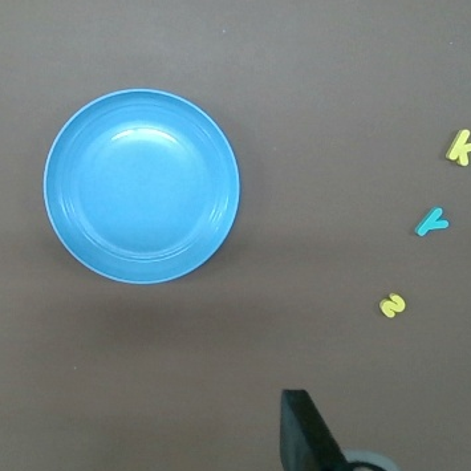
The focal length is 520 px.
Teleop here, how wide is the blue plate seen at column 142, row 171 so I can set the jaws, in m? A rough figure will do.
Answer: About 0.20 m across.
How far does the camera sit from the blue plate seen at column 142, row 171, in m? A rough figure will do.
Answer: Around 0.54 m.
